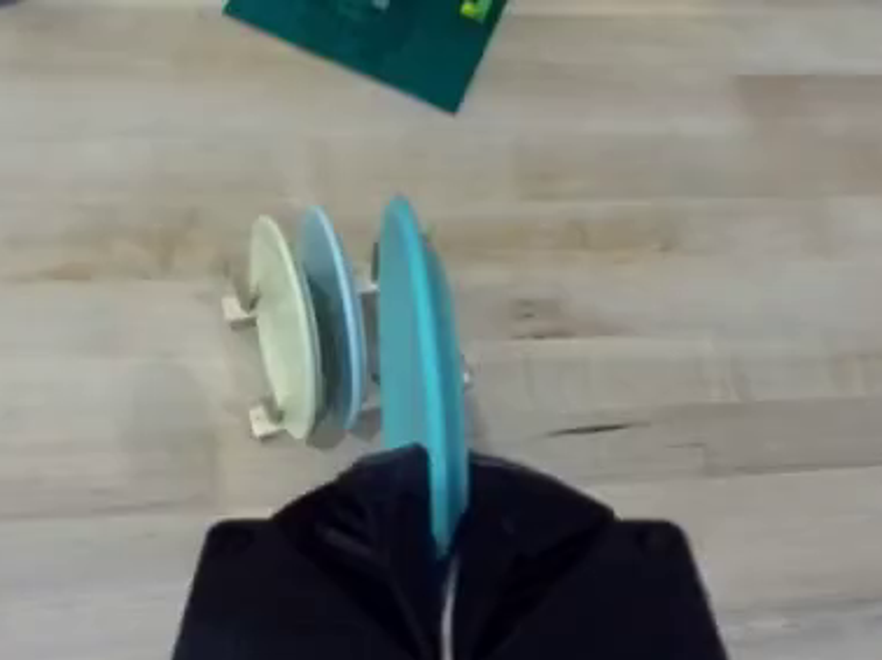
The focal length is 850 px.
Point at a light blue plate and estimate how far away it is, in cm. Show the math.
Position in the image: (325, 267)
Opposite edges: (324, 212), (344, 430)
Size in pixels = √((344 − 324)² + (430 − 212)²) = 219 px
Real size ≈ 10.6 cm
Distance = focal length × real size / size in pixels = 850 × 10.6 / 219 = 41.1 cm
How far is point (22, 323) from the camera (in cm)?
48.0
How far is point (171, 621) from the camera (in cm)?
45.6
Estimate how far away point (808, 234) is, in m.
0.560
